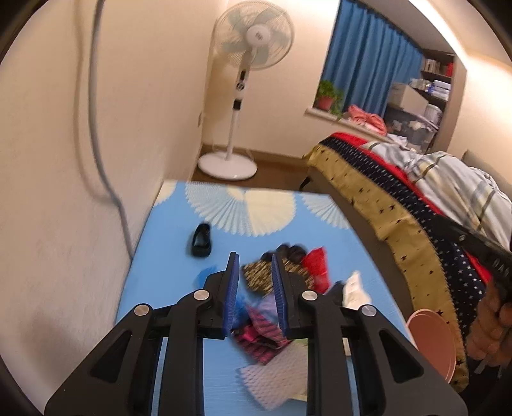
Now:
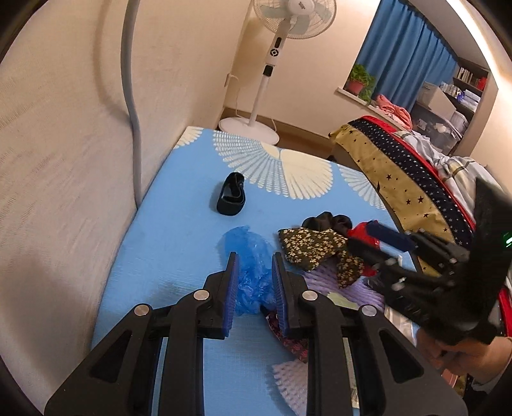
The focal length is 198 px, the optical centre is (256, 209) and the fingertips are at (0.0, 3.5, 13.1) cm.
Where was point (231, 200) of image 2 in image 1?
[201, 247]
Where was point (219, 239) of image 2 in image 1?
[194, 278]
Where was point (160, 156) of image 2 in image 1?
[143, 216]
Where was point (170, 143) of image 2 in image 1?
[149, 202]
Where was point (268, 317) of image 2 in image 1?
[233, 334]
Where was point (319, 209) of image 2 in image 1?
[279, 242]
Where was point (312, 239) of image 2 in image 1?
[267, 270]
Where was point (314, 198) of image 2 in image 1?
[275, 231]
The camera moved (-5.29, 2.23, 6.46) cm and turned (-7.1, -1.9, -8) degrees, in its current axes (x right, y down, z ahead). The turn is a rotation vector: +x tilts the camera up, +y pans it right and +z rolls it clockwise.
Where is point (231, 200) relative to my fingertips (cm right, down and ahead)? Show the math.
Same point in image 1: (201, 247)
Lens distortion: too large to triangulate
Estimated depth ≈ 24.8 cm
Right of the camera = (x − centre x) × depth / focal length = (231 − 256) × 24.8 / 198 = -3.1 cm
Down from the camera = (y − centre y) × depth / focal length = (200 − 209) × 24.8 / 198 = -1.1 cm
Offset = (right, down, depth) − fingertips = (-3.1, -1.1, 24.8) − (0.0, 3.5, 13.1) = (-3.1, -4.6, 11.7) cm
Between the fingers? no
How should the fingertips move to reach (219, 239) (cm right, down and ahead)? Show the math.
Same point in image 1: (194, 278)
Lens distortion: too large to triangulate
Estimated depth ≈ 21.9 cm
Right of the camera = (x − centre x) × depth / focal length = (219 − 256) × 21.9 / 198 = -4.1 cm
Down from the camera = (y − centre y) × depth / focal length = (239 − 209) × 21.9 / 198 = 3.3 cm
Offset = (right, down, depth) − fingertips = (-4.1, 3.3, 21.9) − (0.0, 3.5, 13.1) = (-4.1, -0.2, 8.8) cm
Between the fingers? no
